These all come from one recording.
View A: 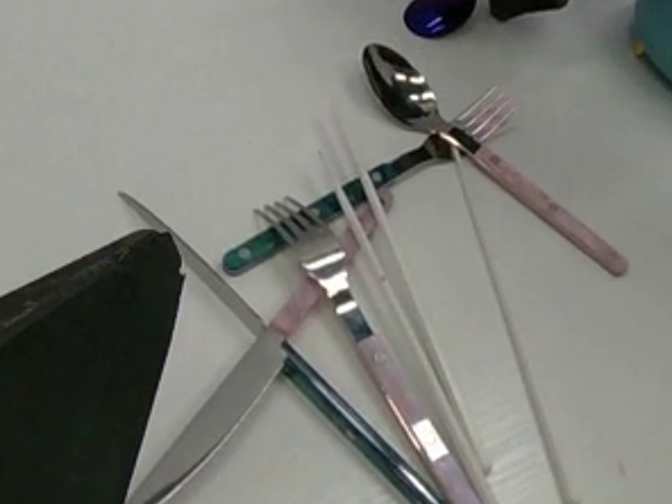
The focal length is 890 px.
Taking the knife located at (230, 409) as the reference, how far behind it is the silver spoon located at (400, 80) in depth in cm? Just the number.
11.8
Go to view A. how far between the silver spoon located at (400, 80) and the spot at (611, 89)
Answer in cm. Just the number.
17.1
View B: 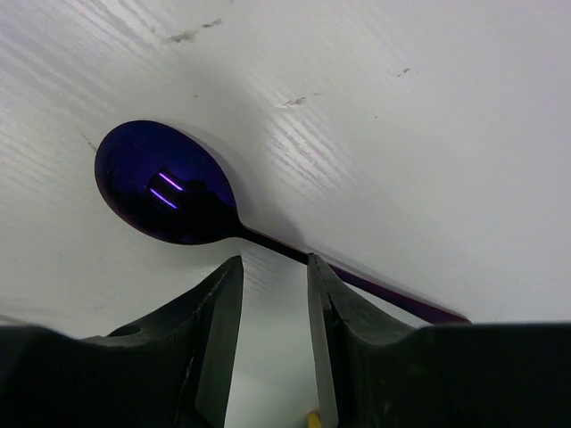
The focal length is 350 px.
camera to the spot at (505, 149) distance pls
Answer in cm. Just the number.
16.2
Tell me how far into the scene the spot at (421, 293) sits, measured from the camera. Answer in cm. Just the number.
18.5
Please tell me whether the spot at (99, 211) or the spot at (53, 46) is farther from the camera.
spot at (99, 211)
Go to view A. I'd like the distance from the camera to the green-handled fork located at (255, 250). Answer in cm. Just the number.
47.6
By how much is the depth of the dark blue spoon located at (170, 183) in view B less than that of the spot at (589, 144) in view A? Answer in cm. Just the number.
45.0
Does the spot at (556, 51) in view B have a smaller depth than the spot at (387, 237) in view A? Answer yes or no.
yes
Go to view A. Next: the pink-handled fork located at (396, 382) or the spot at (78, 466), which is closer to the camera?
spot at (78, 466)
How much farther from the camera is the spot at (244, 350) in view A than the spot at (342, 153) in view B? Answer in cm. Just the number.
30.4
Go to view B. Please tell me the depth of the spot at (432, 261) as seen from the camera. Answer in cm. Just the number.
17.9
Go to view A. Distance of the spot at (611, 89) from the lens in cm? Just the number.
61.0
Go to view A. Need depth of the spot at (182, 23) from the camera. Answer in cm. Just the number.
56.7
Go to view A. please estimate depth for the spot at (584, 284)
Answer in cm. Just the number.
51.1
